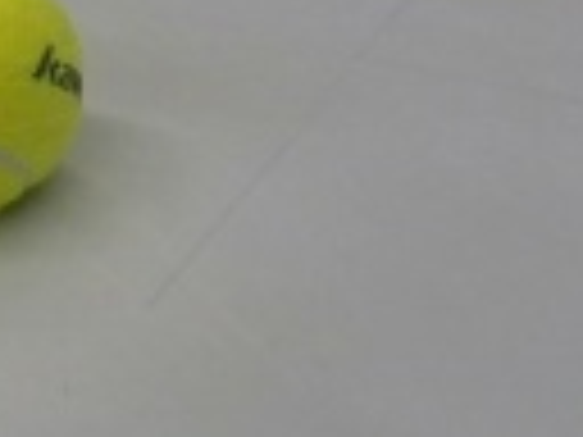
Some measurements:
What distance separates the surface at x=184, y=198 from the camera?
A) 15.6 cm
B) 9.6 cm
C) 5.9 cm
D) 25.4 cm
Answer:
D) 25.4 cm
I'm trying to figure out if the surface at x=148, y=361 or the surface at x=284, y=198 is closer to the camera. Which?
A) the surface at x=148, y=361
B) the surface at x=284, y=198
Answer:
A) the surface at x=148, y=361
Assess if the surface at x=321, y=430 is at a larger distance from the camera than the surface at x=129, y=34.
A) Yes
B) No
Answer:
B) No
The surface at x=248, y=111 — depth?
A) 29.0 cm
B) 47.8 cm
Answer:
A) 29.0 cm
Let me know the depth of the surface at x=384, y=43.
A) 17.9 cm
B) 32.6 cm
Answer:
B) 32.6 cm
